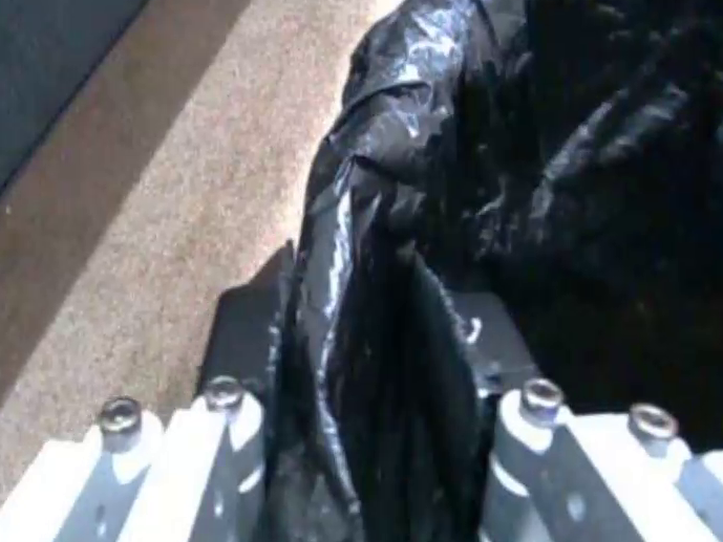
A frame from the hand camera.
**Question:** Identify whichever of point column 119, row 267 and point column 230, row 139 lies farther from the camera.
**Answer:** Point column 230, row 139

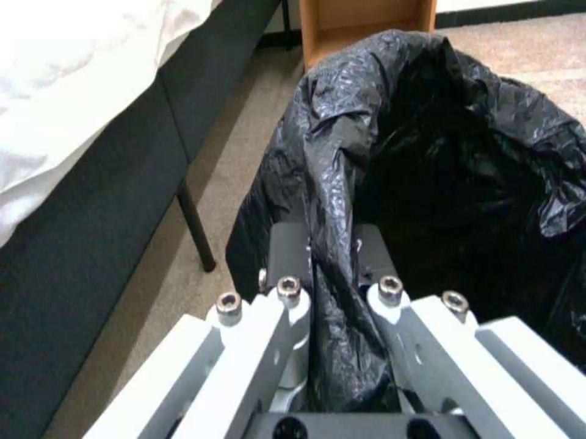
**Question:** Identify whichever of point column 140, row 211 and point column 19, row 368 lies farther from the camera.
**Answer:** Point column 140, row 211

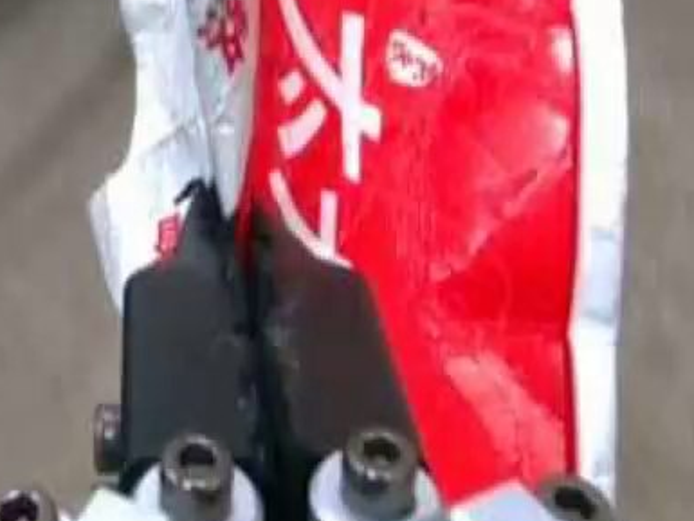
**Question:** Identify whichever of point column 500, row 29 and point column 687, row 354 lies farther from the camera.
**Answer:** Point column 687, row 354

